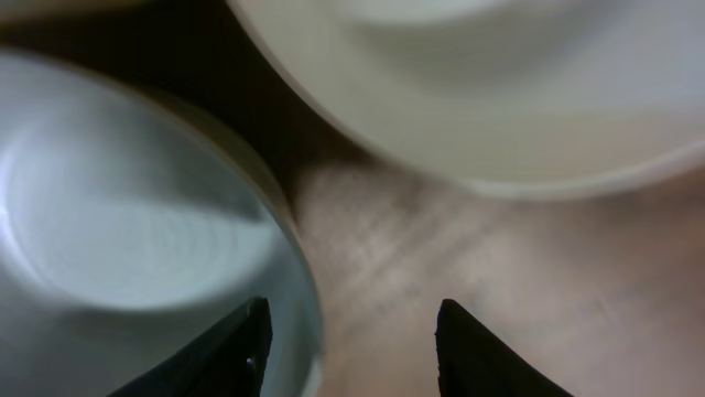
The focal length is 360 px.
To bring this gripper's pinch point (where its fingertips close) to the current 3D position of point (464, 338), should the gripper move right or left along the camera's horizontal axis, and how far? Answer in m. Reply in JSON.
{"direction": "right", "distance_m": 0.024}

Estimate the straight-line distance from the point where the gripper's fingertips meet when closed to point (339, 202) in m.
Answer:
0.04

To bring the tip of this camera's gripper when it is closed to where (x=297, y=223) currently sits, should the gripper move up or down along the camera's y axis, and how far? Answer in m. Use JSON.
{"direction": "up", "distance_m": 0.026}

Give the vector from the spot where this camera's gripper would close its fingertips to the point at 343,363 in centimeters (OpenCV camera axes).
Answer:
(-0.2, 3.4, 5.3)

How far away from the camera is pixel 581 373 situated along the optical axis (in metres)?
0.15

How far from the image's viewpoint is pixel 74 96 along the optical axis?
101 millimetres

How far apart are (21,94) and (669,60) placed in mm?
187

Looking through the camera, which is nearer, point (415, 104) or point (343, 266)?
point (415, 104)

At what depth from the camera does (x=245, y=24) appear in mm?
97

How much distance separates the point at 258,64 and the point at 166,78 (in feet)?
0.09

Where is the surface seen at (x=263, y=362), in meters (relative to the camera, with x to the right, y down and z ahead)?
(-0.022, 0.042, 0.091)

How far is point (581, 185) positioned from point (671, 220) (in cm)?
3.9

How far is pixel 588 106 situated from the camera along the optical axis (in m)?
0.11

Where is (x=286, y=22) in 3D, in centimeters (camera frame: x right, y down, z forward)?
(-1.7, -4.8, 9.7)

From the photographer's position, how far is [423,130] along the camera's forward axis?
0.11 m

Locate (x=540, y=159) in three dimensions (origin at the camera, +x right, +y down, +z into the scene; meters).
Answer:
(0.062, -0.012, 0.115)

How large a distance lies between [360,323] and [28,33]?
0.14 metres

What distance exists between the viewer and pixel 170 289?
12.9cm

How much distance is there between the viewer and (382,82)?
0.342 ft

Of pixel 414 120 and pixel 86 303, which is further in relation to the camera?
pixel 86 303

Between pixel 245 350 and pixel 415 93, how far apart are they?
0.268 ft

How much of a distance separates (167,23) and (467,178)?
99mm

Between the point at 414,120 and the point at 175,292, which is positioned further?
the point at 175,292

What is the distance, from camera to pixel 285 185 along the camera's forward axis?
0.382ft

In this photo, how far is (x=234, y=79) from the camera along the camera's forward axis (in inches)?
4.05
